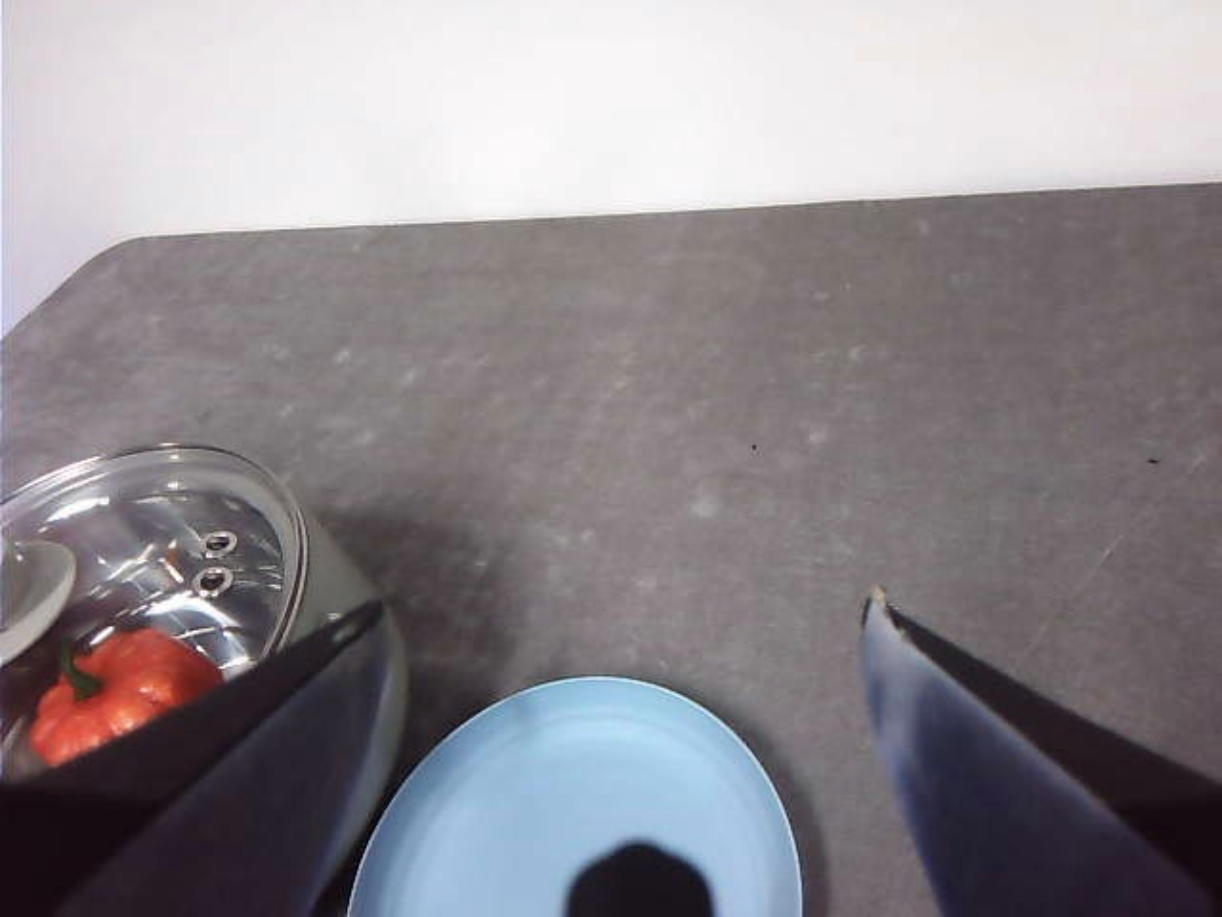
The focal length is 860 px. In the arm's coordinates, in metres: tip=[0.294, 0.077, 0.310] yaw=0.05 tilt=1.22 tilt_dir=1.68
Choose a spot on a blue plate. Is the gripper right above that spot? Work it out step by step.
Blue plate: at (579, 768)
Where the gripper would land: below the image
Offset right in the image ≈ -0.070 m
Offset up in the image ≈ 0.134 m
Image right, in the arm's axes = (cos(yaw), sin(yaw)) = (cos(0.05), sin(0.05)) = (0.999, 0.050)
Image up, in the arm's axes = (-sin(yaw), cos(yaw)) = (-0.050, 0.999)
Move = offset right · image right + offset up · image up = -0.070 · (0.999, 0.050) + 0.134 · (-0.050, 0.999) = (-0.077, 0.130) m
Goal = tip + move = (0.294, 0.077) + (-0.077, 0.130) = (0.217, 0.207) m
Distance to move = √((-0.077)² + 0.130²) = 0.151 m
Lined up (within 0.02 m)? 0.151 ≥ 0.02, so no
